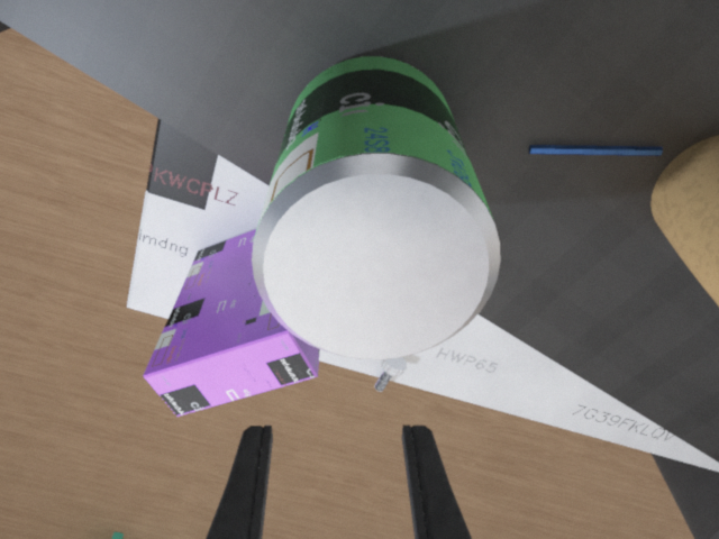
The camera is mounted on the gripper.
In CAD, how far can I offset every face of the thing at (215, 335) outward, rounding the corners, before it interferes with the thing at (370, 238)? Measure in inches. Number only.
0.4
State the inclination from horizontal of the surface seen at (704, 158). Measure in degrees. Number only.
86
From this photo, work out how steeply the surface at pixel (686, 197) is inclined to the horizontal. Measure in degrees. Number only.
87
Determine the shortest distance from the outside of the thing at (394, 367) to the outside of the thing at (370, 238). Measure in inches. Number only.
3.6
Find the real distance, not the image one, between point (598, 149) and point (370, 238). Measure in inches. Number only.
5.9
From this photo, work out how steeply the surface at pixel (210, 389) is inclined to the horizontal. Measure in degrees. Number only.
0
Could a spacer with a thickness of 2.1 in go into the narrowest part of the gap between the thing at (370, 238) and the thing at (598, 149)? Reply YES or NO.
NO.
